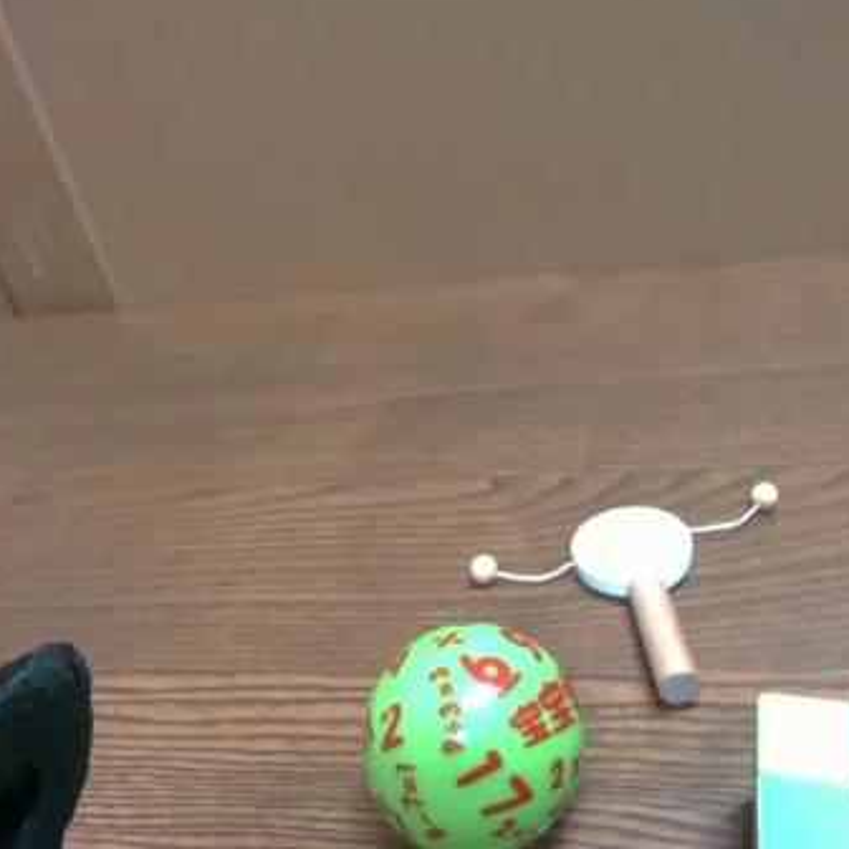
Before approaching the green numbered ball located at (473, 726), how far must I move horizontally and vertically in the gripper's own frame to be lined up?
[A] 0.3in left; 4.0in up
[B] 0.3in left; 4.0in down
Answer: B
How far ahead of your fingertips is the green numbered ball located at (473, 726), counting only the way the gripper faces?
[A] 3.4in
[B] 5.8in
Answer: A
